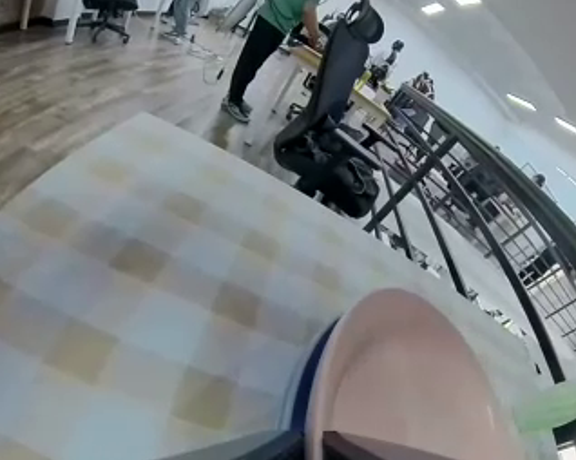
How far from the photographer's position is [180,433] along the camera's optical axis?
0.109 m

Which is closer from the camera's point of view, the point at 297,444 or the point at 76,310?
the point at 297,444

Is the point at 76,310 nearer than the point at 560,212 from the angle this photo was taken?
Yes

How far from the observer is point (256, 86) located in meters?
3.390

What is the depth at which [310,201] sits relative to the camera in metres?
0.336

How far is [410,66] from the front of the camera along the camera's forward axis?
371.3 centimetres

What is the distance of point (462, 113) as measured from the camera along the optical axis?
377.5 cm

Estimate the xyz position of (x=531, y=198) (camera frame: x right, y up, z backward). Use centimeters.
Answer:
(76.4, 14.4, -69.6)

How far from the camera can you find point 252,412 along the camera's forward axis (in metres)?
0.133

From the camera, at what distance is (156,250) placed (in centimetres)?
18.3

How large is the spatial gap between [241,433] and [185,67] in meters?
3.430

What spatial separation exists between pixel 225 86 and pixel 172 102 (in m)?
0.975

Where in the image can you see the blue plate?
(301, 370)

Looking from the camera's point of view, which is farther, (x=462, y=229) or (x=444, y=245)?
(x=462, y=229)

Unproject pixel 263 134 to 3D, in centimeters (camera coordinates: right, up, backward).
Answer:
(-21.4, 82.4, -240.1)

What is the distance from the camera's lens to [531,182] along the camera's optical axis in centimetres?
73.7

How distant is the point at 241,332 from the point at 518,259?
4.849 meters

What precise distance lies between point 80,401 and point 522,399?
54.9 centimetres
